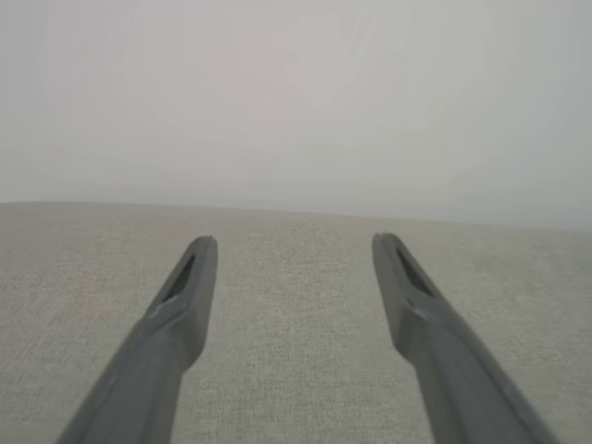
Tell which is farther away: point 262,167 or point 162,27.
Point 262,167, I'd say.
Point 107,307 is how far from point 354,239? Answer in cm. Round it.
Looks like 23 cm.
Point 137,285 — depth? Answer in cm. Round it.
About 31 cm from the camera.
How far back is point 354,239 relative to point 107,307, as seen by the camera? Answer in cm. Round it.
Point 354,239 is 11 cm farther back.
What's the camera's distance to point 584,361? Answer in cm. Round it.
29 cm.
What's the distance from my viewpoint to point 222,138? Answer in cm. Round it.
The camera is 55 cm from point 222,138.
